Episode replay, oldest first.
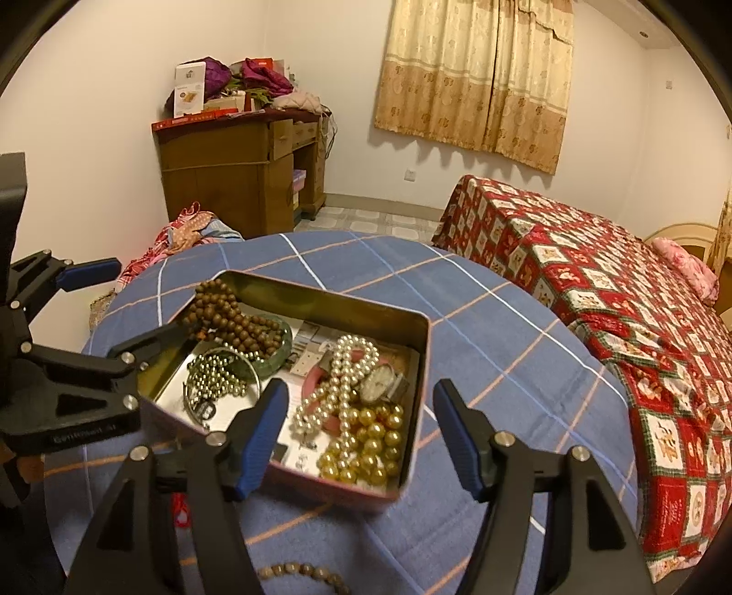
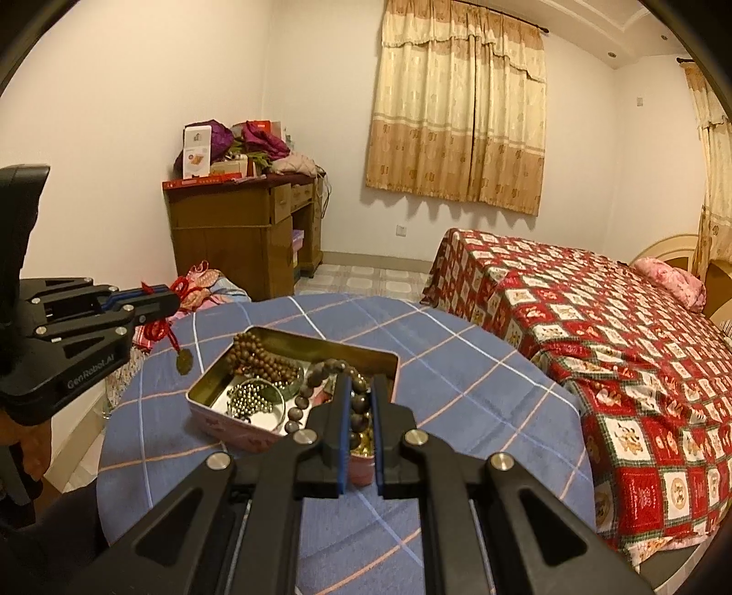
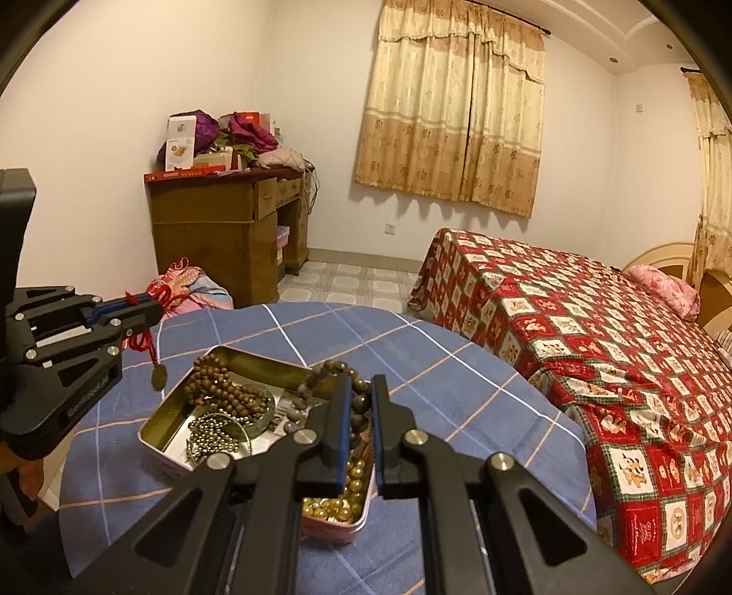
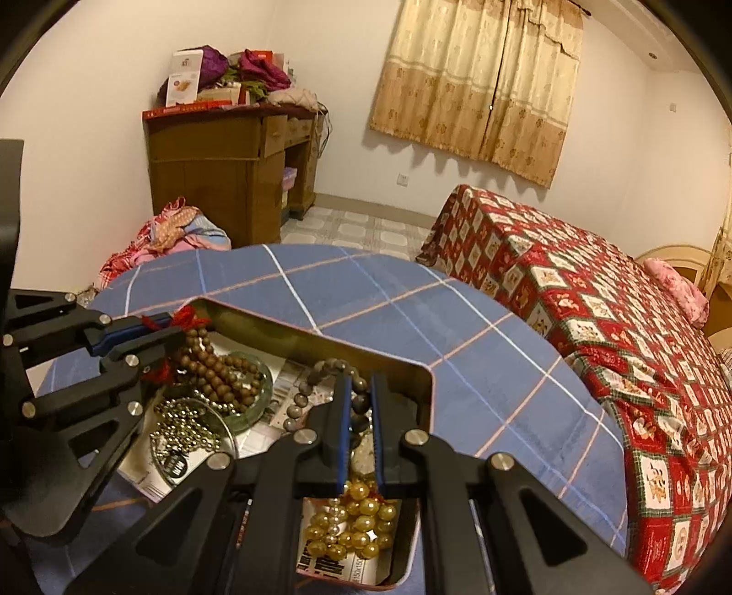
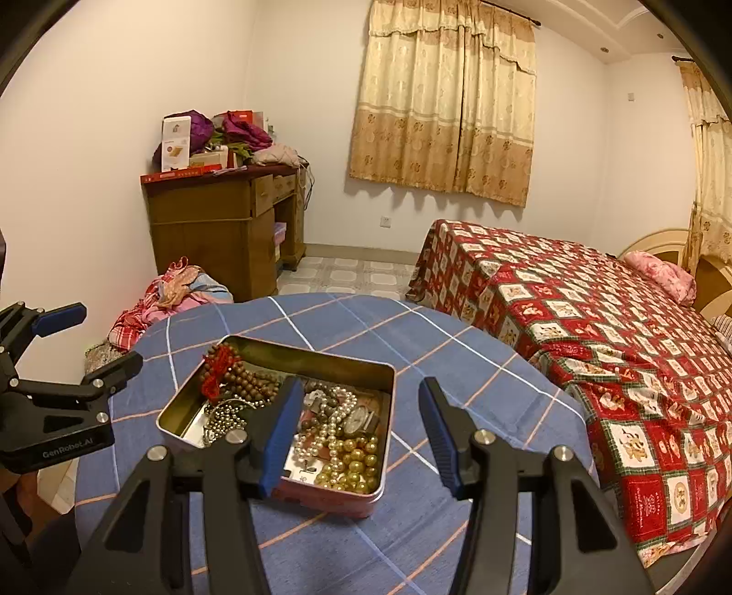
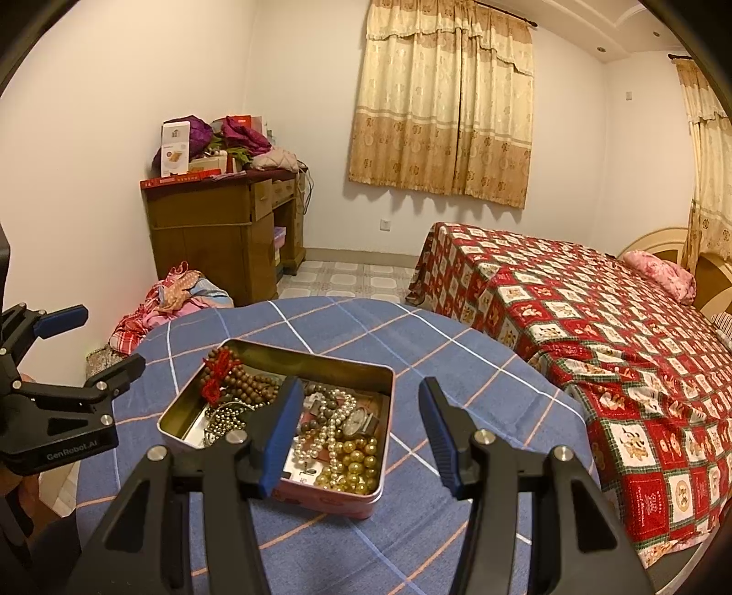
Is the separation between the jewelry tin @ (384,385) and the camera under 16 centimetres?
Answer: no
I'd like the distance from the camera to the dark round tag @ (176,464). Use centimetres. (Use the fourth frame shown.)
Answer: Estimated at 14 centimetres.
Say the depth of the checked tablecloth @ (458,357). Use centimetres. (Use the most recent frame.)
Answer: 37 centimetres, roughly.
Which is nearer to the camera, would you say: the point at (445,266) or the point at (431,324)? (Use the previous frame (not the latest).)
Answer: Closer: the point at (431,324)
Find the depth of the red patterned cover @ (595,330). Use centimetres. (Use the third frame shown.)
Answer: It's about 49 centimetres away.
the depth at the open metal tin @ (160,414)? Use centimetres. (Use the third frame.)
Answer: It's about 20 centimetres away.
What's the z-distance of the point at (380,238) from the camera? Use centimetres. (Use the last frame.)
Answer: Maybe 230 centimetres.
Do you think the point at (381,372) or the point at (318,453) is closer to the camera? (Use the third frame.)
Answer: Closer: the point at (318,453)
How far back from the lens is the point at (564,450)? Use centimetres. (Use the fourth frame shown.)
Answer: 18 centimetres.
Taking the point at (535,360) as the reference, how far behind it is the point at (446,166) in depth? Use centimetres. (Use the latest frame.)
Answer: by 144 centimetres
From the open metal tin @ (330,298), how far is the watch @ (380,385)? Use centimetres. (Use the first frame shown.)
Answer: That's roughly 9 centimetres.
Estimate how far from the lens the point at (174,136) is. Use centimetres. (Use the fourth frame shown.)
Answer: 81 centimetres from the camera.
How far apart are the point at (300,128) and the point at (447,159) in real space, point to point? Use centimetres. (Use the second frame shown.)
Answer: About 120 centimetres apart.
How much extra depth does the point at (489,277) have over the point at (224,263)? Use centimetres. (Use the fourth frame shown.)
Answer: Close to 45 centimetres.
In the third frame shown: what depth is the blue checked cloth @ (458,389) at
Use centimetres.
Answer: Somewhere near 33 centimetres.
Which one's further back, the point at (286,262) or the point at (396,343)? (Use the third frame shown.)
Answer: The point at (286,262) lies farther out.
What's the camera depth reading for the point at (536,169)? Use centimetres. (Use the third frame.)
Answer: The camera is 174 centimetres from the point at (536,169).
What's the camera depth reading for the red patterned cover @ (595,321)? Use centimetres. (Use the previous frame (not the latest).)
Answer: Estimated at 48 centimetres.
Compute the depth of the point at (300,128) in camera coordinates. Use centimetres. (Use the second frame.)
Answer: It's about 189 centimetres away.
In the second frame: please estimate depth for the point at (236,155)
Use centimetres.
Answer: That's 119 centimetres.
